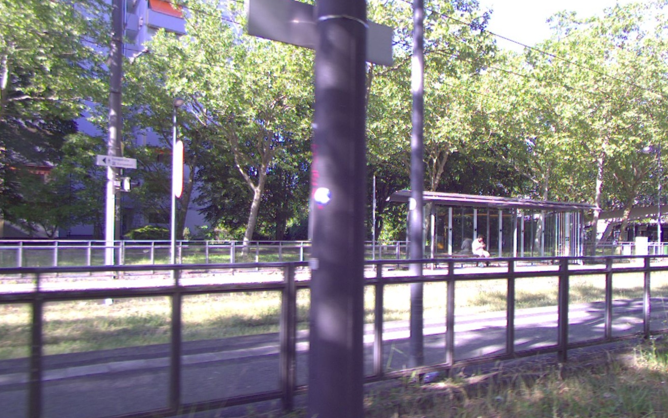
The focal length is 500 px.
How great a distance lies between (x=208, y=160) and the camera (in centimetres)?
3756

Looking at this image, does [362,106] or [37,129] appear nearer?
[362,106]

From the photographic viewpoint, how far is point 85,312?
8.48 m

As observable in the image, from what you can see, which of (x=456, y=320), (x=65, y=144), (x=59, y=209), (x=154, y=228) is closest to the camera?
(x=456, y=320)

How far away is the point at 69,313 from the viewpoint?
8.64 metres

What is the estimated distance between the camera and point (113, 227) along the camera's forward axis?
4881 centimetres

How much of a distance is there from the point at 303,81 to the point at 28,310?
8.37 metres

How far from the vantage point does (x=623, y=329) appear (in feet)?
17.5

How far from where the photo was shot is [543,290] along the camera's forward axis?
38.8 feet

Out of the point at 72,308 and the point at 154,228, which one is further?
the point at 154,228

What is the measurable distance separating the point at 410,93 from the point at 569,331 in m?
3.50

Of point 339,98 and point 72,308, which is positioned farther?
point 72,308

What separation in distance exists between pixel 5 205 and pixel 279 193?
16425mm

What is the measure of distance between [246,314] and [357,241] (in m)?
6.12

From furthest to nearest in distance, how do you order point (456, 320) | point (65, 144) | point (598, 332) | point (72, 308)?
point (65, 144) > point (72, 308) > point (456, 320) > point (598, 332)

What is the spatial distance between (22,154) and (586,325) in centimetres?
3904

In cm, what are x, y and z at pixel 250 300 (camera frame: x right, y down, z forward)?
(-166, 177, 1011)

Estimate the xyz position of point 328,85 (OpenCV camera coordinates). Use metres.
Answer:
(-0.02, -0.63, 2.72)

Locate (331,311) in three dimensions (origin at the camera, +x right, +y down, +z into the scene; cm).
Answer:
(-4, 176, 899)

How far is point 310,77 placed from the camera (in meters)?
2.73

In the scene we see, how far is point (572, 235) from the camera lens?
69.4ft

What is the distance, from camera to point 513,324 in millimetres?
6066

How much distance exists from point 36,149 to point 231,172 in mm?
13380
